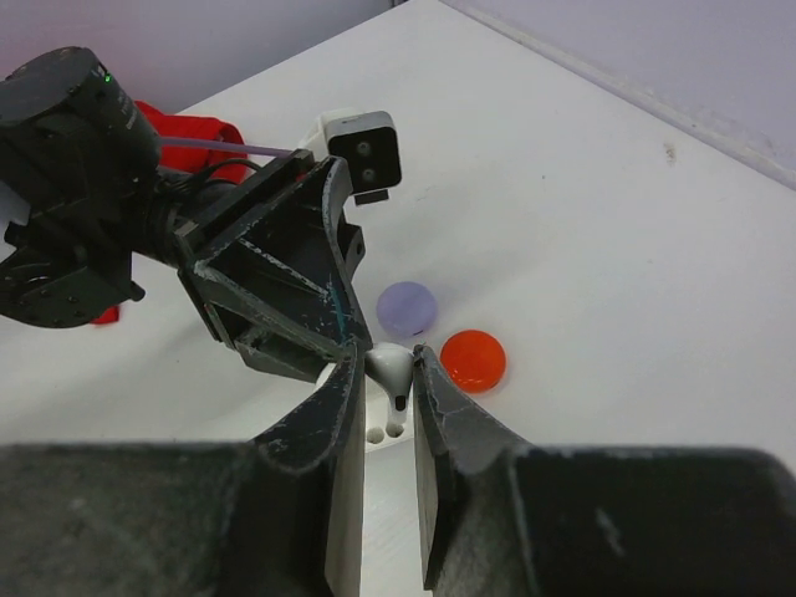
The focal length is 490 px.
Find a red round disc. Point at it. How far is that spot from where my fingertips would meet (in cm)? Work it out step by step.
Where the fingertips would meet: pixel (392, 355), depth ≈ 14.9 cm
Red round disc: pixel (474, 357), depth ≈ 35.8 cm
Forward = object depth − fingertip depth = 35.8 − 14.9 = 20.9 cm
Right of the fingertips ≈ 5.8 cm
Down from the fingertips ≈ 2.5 cm
Total distance = √(forward² + right² + down²) = √(20.9² + 5.8² + 2.5²) = 21.8 cm
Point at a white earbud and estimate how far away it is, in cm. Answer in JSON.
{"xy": [388, 361], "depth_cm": 14.2}
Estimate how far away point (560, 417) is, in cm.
34.3
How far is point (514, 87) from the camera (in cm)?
55.9
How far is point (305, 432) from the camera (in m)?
0.082
